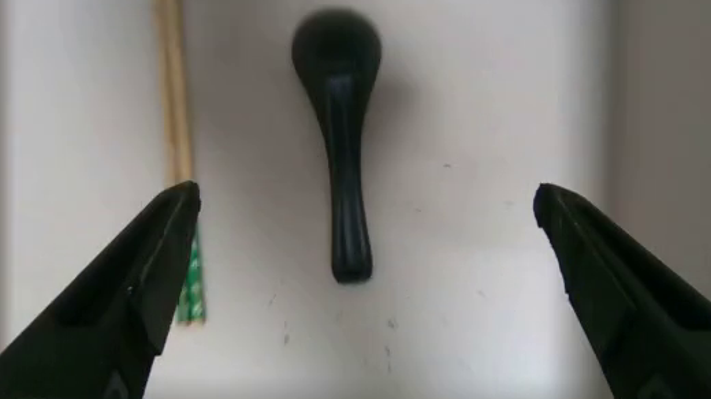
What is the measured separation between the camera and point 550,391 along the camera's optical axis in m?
0.25

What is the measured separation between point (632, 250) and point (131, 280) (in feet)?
0.33

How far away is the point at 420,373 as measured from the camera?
0.805 ft

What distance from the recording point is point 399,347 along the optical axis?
244 millimetres

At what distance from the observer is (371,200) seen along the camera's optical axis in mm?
234

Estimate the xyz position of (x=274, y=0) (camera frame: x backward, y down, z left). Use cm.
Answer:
(-22.3, -10.0, 4.1)

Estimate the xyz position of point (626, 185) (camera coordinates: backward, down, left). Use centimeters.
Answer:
(-22.0, -0.7, -13.1)

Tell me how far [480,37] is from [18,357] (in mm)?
226

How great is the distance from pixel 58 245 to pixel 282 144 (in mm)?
129

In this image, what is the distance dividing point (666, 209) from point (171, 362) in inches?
9.82

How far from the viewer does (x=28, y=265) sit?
0.744 ft

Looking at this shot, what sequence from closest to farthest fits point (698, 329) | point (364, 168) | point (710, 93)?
1. point (698, 329)
2. point (710, 93)
3. point (364, 168)

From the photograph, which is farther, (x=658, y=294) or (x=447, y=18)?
(x=447, y=18)

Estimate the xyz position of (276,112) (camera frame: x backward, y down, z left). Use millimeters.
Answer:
(-228, -45, 40)

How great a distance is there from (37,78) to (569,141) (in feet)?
0.91

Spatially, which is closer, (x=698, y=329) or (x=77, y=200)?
(x=698, y=329)

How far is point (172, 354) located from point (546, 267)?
0.21 m

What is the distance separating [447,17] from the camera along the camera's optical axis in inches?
8.92

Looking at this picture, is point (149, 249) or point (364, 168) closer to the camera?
point (149, 249)

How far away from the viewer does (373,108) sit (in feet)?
0.76

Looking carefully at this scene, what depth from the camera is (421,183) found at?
235 millimetres

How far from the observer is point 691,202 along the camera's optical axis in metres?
0.18

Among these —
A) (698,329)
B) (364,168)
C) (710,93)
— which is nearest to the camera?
(698,329)
